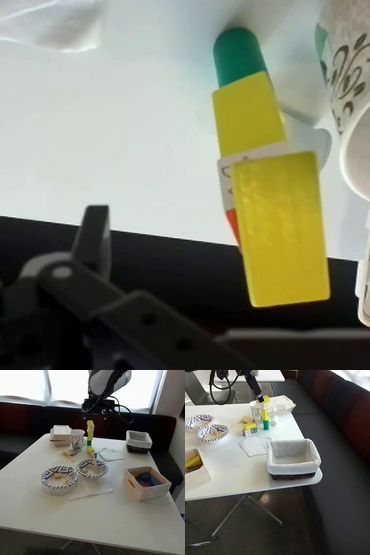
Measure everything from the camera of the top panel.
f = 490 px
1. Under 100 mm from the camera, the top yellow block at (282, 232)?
no
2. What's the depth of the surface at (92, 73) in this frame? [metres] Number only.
0.315
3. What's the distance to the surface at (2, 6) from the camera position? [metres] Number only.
0.277
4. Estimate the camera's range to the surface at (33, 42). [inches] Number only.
11.6
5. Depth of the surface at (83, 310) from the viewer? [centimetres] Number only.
9.8
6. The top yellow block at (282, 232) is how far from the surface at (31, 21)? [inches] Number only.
7.8
